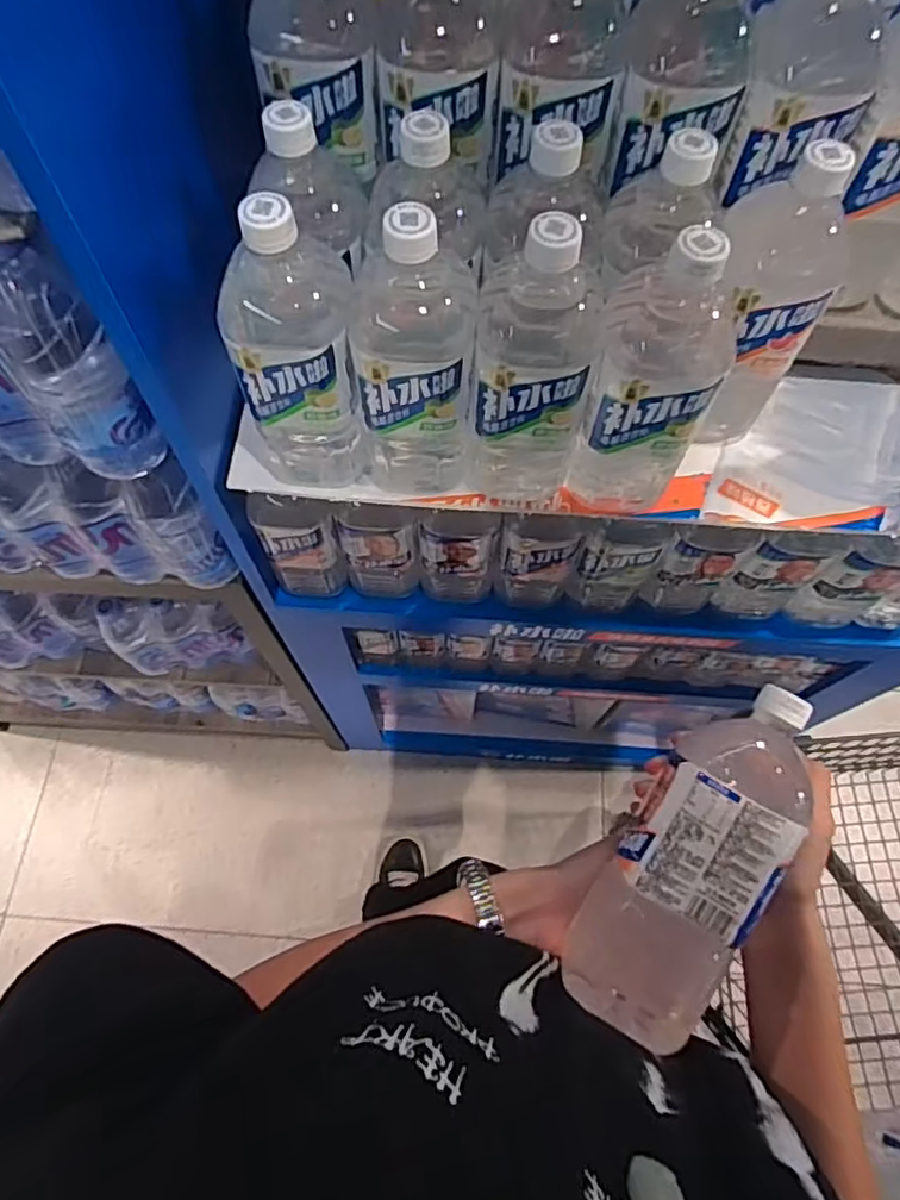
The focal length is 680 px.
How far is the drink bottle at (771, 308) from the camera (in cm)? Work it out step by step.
Opposite edges: (847, 145), (695, 443)
Actual span ≈ 24.4 cm
Apparent span = √((847 − 695)² + (443 − 145)²) = 335 px
Distance from the camera = focal length × actual span ÷ apparent span = 680 × 24.4 ÷ 335 = 49.5 cm
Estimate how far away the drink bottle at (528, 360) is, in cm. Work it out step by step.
Opposite edges: (550, 211), (521, 509)
Actual span ≈ 20.9 cm
Apparent span = √((550 − 521)² + (509 − 211)²) = 299 px
Distance from the camera = focal length × actual span ÷ apparent span = 680 × 20.9 ÷ 299 = 47.5 cm
